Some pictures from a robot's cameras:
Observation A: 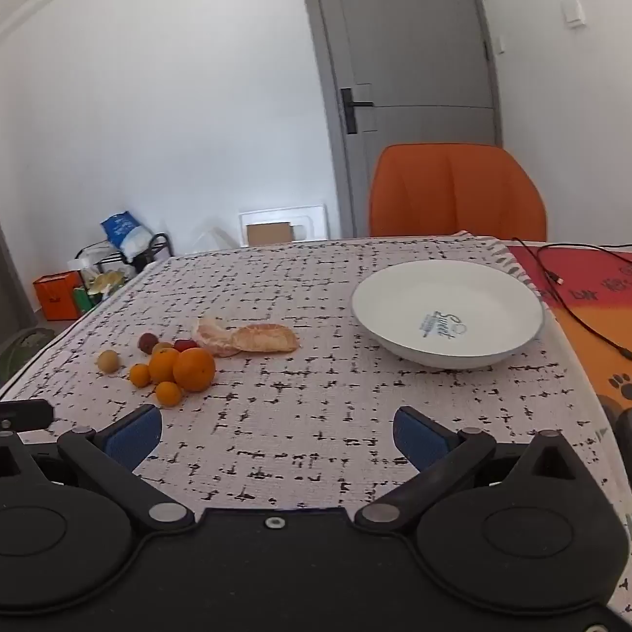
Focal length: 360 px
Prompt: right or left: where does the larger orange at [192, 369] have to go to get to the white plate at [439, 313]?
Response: right

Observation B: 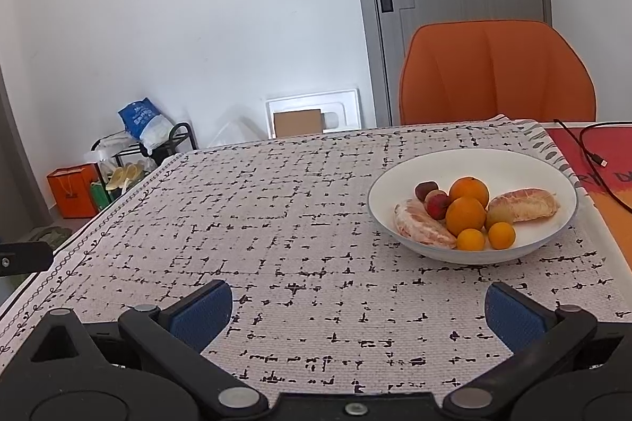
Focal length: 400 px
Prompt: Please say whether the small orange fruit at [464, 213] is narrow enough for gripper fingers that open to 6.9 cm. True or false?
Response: true

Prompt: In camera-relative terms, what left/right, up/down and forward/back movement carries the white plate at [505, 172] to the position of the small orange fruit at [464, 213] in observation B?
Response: 7.3 cm left, 4.1 cm down, 8.3 cm back

